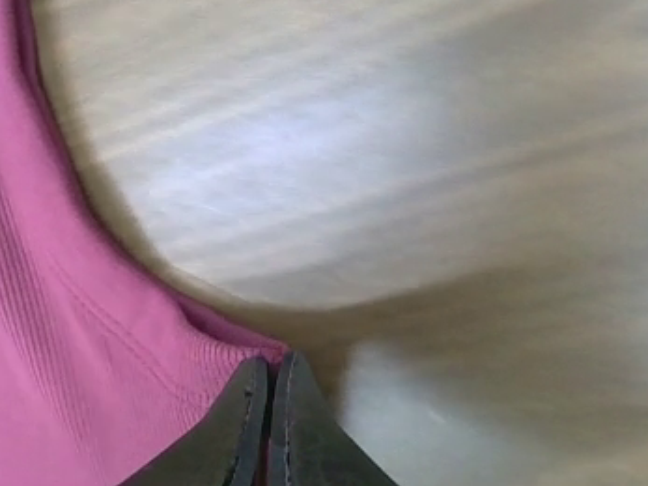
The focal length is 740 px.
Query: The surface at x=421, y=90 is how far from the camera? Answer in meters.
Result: About 0.148 m.
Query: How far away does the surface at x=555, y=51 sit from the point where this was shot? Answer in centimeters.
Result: About 13.8 cm.
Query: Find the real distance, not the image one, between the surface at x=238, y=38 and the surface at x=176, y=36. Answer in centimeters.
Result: About 1.5 cm.
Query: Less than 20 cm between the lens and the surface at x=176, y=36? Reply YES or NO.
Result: YES.
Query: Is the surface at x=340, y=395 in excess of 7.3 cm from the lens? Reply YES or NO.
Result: YES.
